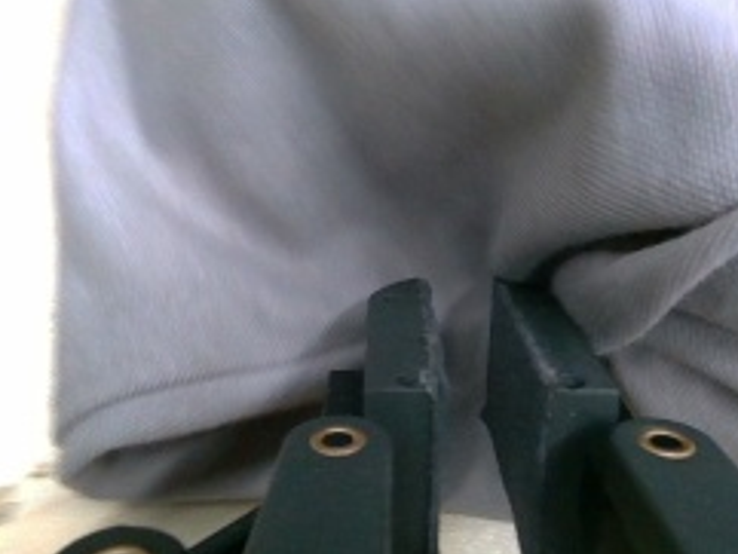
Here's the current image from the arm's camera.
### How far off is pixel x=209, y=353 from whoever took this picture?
Approx. 9.8 centimeters

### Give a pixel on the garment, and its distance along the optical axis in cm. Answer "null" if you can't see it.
x=607, y=120, 8.1 centimeters

